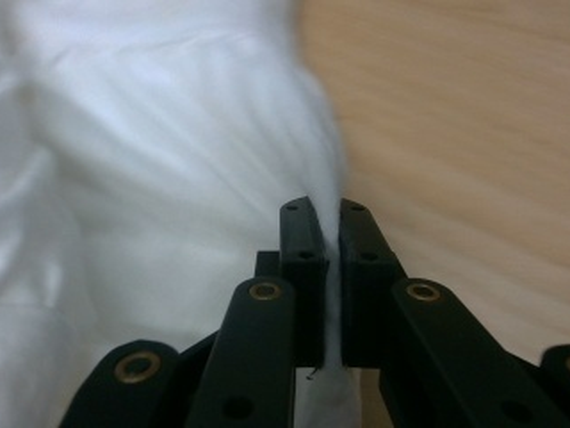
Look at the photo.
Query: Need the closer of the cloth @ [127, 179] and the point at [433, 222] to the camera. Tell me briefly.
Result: Should be the cloth @ [127, 179].
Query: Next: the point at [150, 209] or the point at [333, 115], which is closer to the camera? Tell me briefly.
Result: The closer one is the point at [150, 209].
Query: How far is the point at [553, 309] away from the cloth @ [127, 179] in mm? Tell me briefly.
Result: Roughly 153 mm.
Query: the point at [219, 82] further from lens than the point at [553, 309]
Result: yes
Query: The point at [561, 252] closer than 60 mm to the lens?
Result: no
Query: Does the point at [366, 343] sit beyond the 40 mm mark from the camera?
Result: yes
